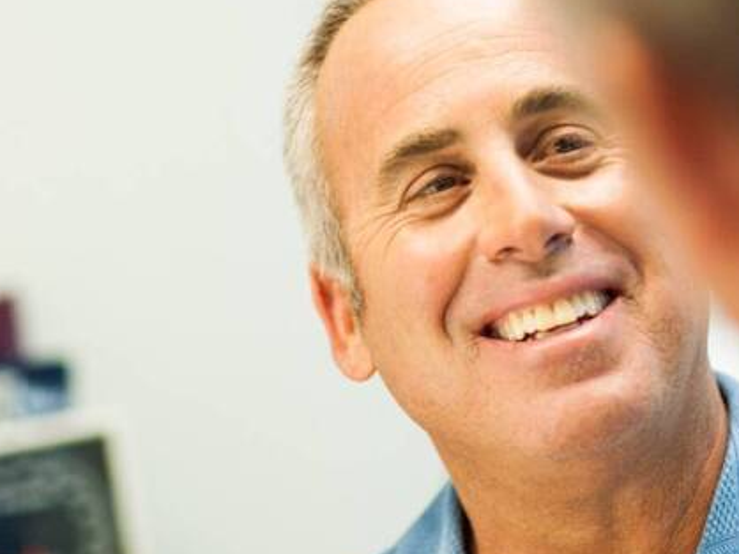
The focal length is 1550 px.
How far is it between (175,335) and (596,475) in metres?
1.45

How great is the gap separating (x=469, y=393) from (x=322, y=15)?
0.41 m

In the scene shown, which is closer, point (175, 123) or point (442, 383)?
point (442, 383)

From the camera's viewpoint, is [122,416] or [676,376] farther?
[122,416]

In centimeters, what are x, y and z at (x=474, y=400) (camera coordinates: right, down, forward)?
(8, 10, 124)

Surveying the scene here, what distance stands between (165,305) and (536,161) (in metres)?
1.40

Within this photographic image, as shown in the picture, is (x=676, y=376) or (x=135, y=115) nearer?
(x=676, y=376)

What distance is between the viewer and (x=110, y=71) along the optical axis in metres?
2.58

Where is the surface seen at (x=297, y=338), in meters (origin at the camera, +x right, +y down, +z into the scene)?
(-0.12, 0.10, 2.60)

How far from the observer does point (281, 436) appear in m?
2.59

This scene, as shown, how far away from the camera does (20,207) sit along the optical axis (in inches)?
99.4

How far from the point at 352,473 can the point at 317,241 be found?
121 cm

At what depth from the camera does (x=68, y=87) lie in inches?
101

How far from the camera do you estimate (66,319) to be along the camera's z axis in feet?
8.26

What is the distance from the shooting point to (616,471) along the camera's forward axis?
1195 mm

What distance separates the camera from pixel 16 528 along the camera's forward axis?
231cm

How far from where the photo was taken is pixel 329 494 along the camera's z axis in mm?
2611

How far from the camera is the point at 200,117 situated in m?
2.61

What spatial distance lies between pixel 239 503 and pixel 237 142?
606 mm

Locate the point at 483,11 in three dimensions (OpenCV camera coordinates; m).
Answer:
(0.10, -0.23, 1.32)

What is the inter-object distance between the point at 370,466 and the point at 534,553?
4.40ft
